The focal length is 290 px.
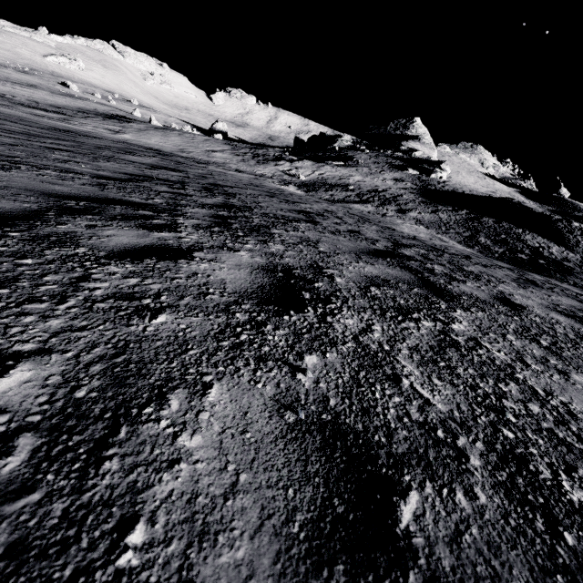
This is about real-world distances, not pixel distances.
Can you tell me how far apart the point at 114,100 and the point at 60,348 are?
89.5m

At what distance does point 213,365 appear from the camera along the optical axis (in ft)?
3.78

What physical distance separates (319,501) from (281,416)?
29 cm

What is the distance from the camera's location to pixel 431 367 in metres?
1.59

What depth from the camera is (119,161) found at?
8828 mm

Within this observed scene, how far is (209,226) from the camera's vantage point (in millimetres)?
3604

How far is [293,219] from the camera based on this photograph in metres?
6.45

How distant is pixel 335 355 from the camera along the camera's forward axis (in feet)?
4.77

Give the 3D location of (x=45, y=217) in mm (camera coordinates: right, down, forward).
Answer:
(-2001, -603, 2367)

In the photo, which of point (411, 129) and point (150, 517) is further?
point (411, 129)

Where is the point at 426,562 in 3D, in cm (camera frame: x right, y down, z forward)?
(31, 62, 67)

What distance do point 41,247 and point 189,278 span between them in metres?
0.90

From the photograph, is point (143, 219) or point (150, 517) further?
point (143, 219)

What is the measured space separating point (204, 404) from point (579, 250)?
27807 millimetres

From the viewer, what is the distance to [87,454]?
0.71 metres

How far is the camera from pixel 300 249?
366 cm

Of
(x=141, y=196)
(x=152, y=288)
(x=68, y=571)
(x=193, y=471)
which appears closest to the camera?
(x=68, y=571)

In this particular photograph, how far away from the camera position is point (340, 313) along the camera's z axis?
6.52 feet

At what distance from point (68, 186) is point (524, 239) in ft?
81.3

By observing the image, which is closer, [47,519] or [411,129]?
[47,519]

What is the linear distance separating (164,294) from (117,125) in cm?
3636

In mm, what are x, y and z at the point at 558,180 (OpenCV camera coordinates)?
(52280, -21642, 57000)

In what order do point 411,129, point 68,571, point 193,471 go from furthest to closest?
point 411,129
point 193,471
point 68,571
